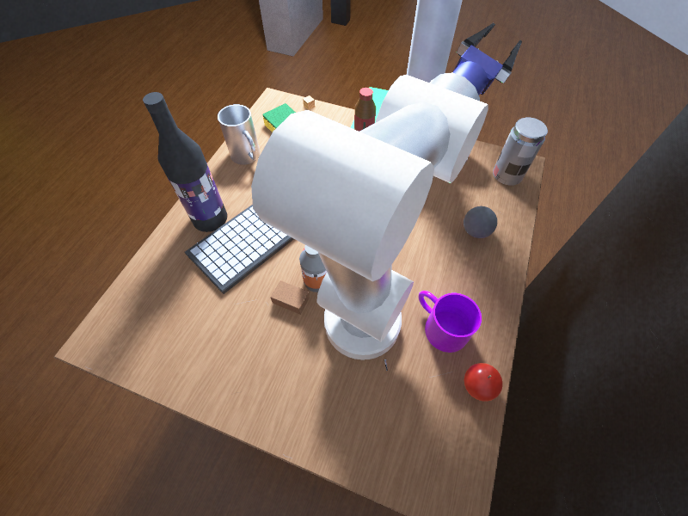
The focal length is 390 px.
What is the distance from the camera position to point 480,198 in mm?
885

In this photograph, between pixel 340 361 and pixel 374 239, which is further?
pixel 340 361

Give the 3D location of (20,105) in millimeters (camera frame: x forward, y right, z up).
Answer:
(2159, -1803, 850)

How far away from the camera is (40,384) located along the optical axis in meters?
1.362

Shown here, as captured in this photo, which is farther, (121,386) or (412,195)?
(121,386)

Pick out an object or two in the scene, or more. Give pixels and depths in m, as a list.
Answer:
- bottle [186, 168]: 0.680 m
- mug [451, 319]: 0.725 m
- ball [480, 222]: 0.776 m

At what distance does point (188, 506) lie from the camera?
117.4 centimetres

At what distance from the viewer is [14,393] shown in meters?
1.346

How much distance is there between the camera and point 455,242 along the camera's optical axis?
2.694 feet

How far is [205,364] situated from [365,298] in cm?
35.7

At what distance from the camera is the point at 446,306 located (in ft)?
2.338

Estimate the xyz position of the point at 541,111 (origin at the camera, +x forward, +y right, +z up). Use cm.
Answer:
(214.1, 109.0, 81.0)

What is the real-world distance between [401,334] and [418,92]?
1.365ft

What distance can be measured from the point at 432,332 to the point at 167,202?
153.2 centimetres

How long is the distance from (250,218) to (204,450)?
861 mm

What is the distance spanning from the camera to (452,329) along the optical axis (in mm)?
714

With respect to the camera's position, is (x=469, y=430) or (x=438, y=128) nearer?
(x=438, y=128)

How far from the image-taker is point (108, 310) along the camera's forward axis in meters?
0.737
